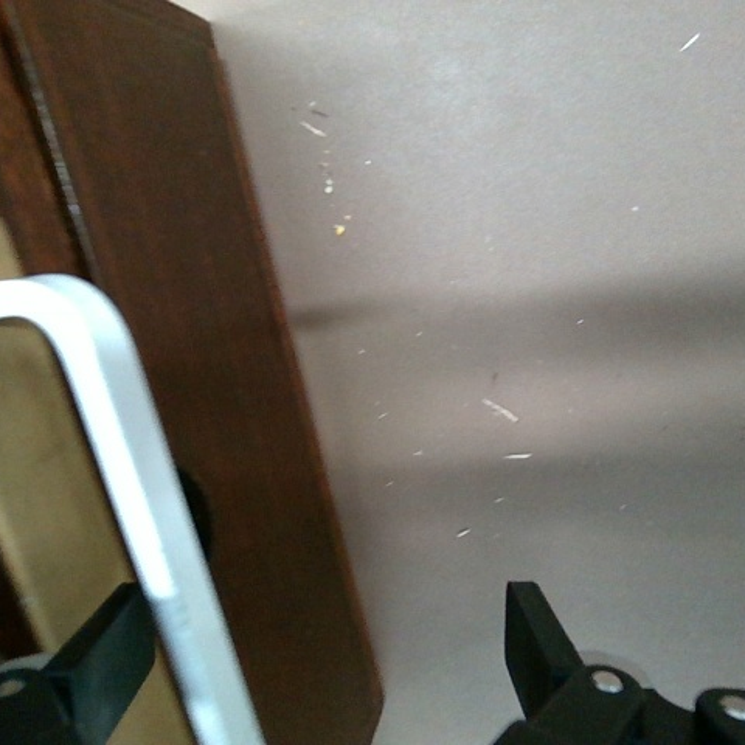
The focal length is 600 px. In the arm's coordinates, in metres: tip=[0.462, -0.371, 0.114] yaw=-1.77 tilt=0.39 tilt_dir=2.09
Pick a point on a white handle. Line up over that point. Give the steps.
White handle: at (86, 329)
Where the gripper would land: (420, 429)
Gap right in the image ≈ -0.037 m
Gap up in the image ≈ 0.083 m
Image right, in the arm's axes = (cos(yaw), sin(yaw)) = (cos(-1.77), sin(-1.77)) = (-0.198, -0.980)
Image up, in the arm's axes = (-sin(yaw), cos(yaw)) = (0.980, -0.198)
Move = gap right · image right + gap up · image up = -0.037 · (-0.198, -0.980) + 0.083 · (0.980, -0.198) = (0.089, 0.020) m
New position = tip + move = (0.462, -0.371) + (0.089, 0.020) = (0.551, -0.351) m
Length of the move = √(0.089² + 0.020²) = 0.091 m
Lined up before moving (within 0.02 m)? 0.091 ≥ 0.02, so no
